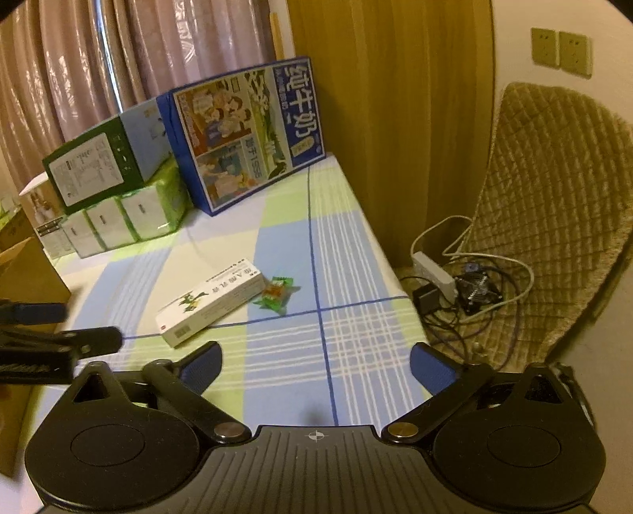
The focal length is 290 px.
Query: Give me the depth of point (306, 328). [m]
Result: 0.288 m.
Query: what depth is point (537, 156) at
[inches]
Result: 17.6 in.
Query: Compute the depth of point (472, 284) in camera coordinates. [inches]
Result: 26.7 in.
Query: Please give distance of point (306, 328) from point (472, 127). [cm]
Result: 70.9 cm.
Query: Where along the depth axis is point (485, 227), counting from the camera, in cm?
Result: 68.0 cm.
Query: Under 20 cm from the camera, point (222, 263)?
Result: No.
